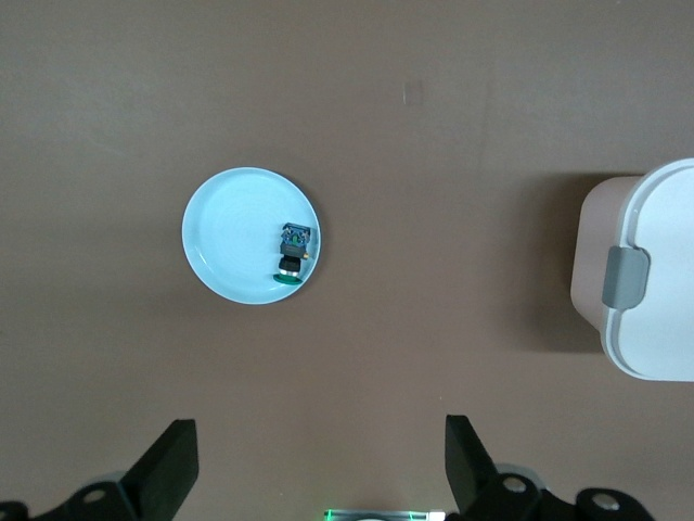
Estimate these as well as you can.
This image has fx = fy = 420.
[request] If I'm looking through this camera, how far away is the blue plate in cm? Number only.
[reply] 57.4
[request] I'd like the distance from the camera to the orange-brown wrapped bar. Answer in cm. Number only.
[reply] can't see any orange-brown wrapped bar
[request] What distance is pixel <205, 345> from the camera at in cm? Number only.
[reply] 61.9
